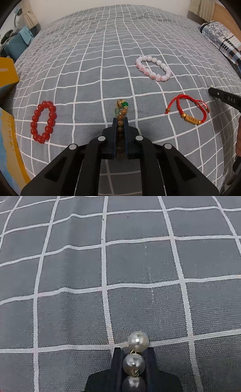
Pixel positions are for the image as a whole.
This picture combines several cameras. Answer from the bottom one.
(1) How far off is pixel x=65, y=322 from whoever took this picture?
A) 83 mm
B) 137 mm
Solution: B
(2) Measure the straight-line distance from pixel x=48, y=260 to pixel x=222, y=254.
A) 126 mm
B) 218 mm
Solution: A
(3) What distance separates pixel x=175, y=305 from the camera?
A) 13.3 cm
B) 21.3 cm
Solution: A
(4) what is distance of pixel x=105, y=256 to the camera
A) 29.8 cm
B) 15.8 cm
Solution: B
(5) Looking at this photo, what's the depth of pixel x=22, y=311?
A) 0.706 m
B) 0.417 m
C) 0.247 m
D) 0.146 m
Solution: D
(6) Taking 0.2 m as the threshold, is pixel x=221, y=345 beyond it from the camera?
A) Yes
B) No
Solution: B
